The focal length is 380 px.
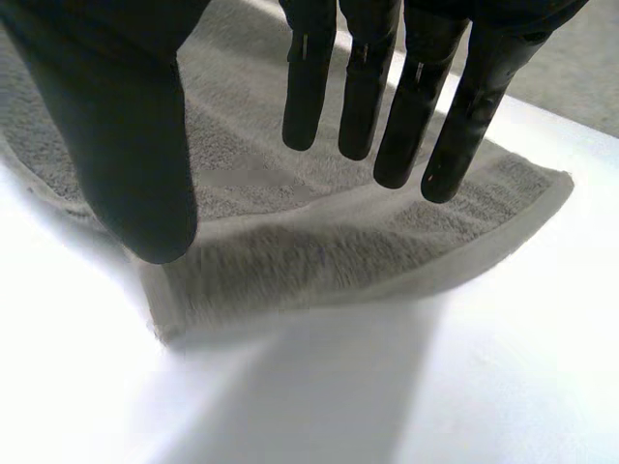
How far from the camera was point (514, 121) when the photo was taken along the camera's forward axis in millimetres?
537

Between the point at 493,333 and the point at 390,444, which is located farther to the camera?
the point at 493,333

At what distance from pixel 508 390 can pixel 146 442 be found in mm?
171

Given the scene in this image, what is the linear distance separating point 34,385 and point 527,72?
733 mm

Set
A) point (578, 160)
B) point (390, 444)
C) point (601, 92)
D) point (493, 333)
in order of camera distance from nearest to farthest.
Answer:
point (390, 444)
point (493, 333)
point (578, 160)
point (601, 92)

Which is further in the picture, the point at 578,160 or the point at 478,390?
the point at 578,160

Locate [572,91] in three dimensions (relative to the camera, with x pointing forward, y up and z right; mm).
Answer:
(595, 217, 420)

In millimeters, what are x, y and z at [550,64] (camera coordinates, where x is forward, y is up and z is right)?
(594, 260, 386)

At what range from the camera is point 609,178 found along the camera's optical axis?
1.406 feet

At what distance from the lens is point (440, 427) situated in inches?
6.83

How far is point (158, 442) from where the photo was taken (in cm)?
14.3

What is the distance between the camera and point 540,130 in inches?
20.97

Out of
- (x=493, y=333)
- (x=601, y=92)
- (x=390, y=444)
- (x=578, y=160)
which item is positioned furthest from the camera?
(x=601, y=92)

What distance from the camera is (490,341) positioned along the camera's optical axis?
0.683 feet

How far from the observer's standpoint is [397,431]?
16.8 cm

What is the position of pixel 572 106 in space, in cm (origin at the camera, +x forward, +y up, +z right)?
(60.3, 19.5, 42.5)

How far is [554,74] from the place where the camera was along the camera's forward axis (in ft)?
1.961

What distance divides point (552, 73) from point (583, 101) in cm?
6.5

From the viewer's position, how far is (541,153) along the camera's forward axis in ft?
1.499

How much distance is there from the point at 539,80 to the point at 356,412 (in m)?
0.654

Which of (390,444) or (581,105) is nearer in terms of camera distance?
(390,444)

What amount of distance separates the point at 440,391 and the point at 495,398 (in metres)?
0.030

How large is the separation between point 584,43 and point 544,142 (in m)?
0.207
